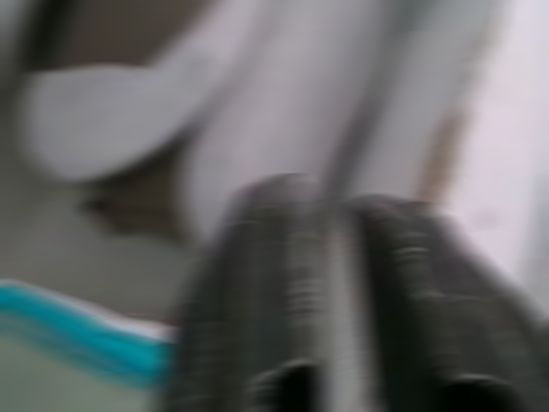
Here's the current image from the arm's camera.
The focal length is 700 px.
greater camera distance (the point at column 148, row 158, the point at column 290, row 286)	The point at column 148, row 158
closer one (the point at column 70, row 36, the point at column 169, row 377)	The point at column 169, row 377
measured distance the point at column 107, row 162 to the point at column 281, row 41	6.6 cm
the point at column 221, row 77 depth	19.8 cm
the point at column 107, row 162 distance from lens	19.3 cm
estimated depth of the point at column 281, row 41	21.7 cm
